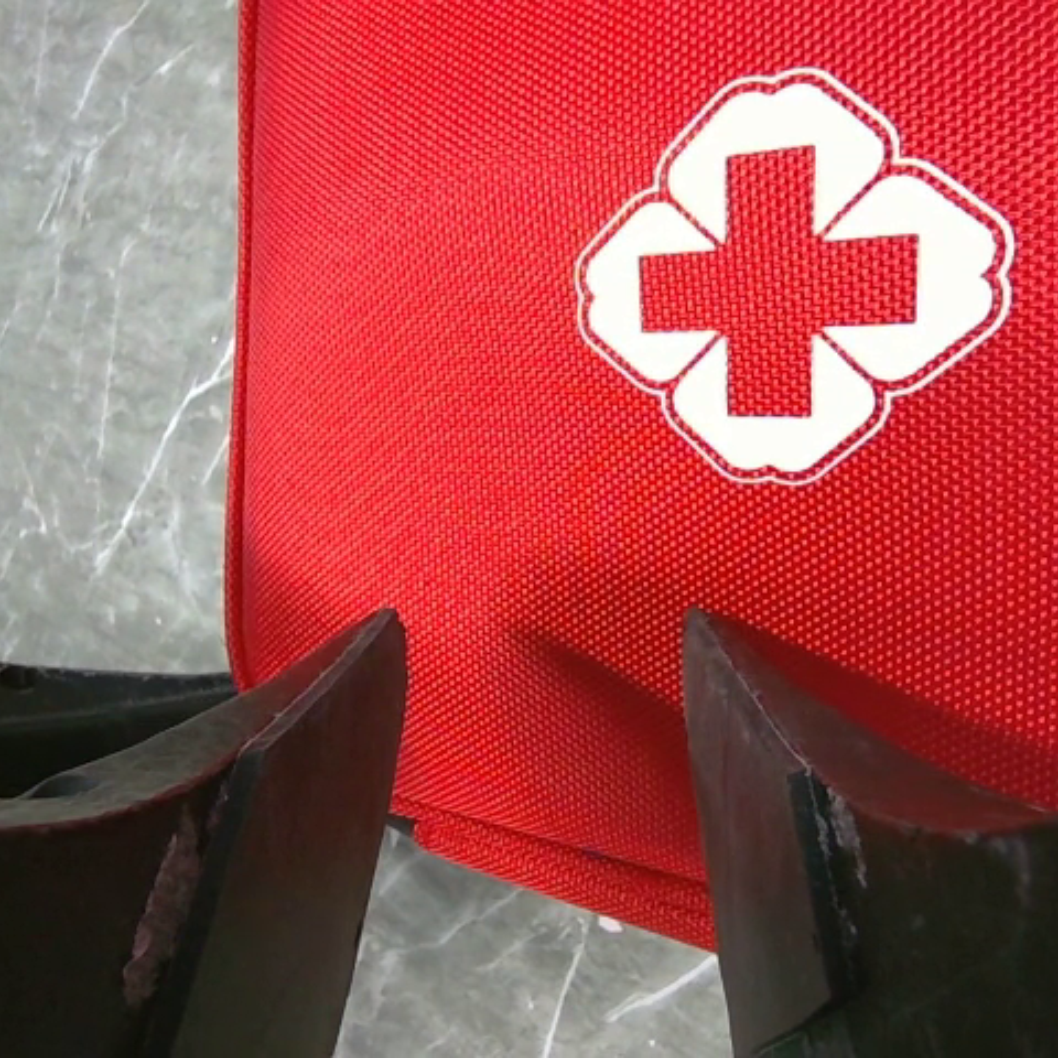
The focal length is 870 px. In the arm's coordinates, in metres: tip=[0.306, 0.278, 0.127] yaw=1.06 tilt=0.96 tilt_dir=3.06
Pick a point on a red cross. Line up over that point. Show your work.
Red cross: pixel (779, 285)
Spot straight below the gripper: (573, 624)
Offset right in the image ≈ 0.039 m
Offset up in the image ≈ 0.056 m
Image right, in the arm's axes = (cos(yaw), sin(yaw)) = (cos(1.06), sin(1.06)) = (0.489, 0.872)
Image up, in the arm's axes = (-sin(yaw), cos(yaw)) = (-0.872, 0.489)
Move = offset right × image right + offset up × image up = 0.039 × (0.489, 0.872) + 0.056 × (-0.872, 0.489) = (-0.030, 0.061) m
Goal = tip + move = (0.306, 0.278) + (-0.030, 0.061) = (0.276, 0.339) m
Distance to move = √((-0.030)² + 0.061²) = 0.068 m
Lined up to begin with (within 0.02 m)? 0.068 ≥ 0.02, so no
